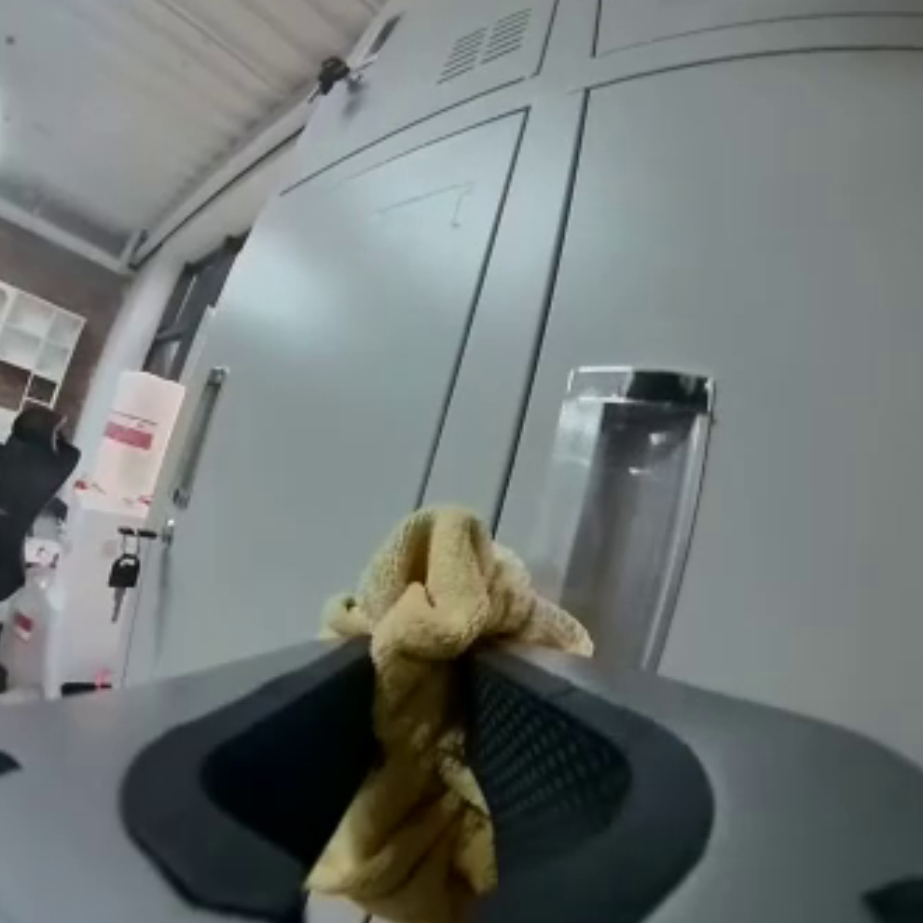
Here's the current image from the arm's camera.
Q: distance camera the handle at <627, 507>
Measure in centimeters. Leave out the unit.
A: 10.8
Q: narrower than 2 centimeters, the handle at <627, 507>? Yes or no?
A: No
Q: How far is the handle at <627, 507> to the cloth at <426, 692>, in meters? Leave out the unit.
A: 0.074
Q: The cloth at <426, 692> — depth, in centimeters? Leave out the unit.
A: 10.4
